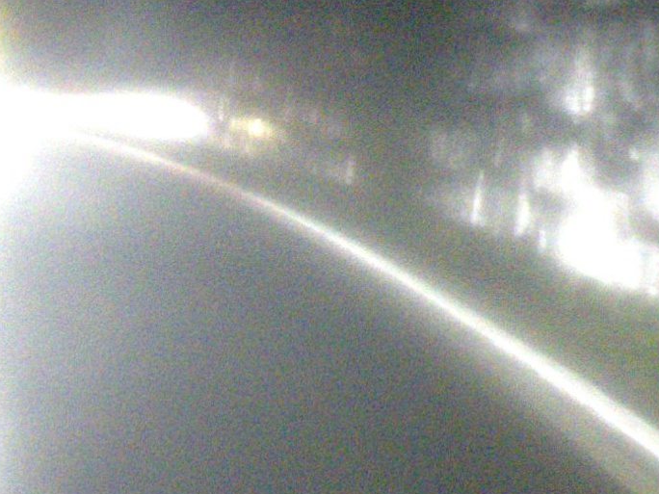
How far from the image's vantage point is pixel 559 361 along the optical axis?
54.7 feet

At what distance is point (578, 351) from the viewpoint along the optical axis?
55.8 ft

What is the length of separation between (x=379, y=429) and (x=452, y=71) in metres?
19.2

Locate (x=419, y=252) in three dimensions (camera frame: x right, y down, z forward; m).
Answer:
(0.70, 0.04, 25.61)

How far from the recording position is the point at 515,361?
57.5 feet

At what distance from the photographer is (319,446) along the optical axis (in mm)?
13404

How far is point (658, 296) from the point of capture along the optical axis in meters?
19.5

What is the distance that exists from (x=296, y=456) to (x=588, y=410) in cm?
257

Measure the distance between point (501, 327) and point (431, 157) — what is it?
14.4 metres

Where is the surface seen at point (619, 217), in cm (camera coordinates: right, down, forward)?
(195, -20, 2226)

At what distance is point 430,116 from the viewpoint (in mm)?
34025

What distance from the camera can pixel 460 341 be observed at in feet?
60.9

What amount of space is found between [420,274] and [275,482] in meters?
11.5

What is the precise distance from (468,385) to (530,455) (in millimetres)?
3009

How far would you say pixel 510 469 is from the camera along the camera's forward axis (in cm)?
1277

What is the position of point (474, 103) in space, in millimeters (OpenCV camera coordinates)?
(1393, -1371, 31680)

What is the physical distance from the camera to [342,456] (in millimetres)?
12958
